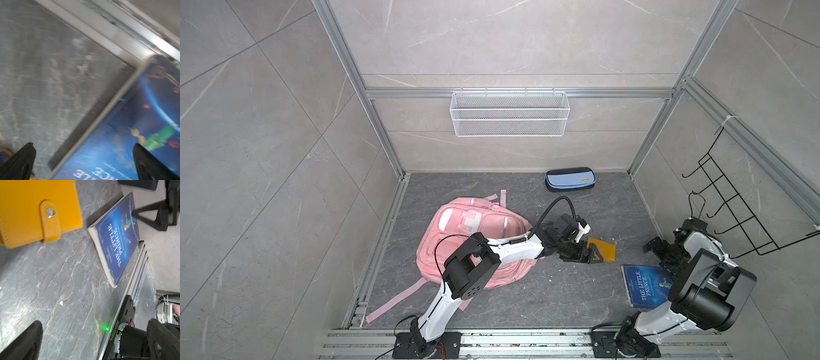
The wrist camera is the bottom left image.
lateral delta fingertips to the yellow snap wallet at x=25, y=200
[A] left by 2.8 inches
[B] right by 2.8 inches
A
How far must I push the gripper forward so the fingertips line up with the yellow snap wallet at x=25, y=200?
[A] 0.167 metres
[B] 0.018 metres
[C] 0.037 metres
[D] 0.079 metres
D
